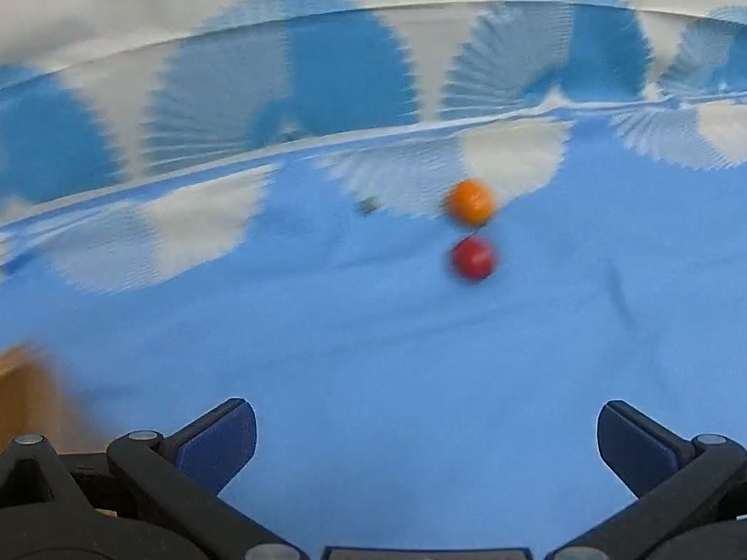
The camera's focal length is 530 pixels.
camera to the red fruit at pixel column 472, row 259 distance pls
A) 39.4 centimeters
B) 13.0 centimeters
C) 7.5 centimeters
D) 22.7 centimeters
A)
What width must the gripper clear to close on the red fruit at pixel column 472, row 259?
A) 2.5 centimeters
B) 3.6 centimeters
B)
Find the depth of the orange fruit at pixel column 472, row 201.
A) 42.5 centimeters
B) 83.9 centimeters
A)
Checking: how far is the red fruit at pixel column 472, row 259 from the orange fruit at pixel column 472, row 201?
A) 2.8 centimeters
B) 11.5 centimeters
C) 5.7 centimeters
C)
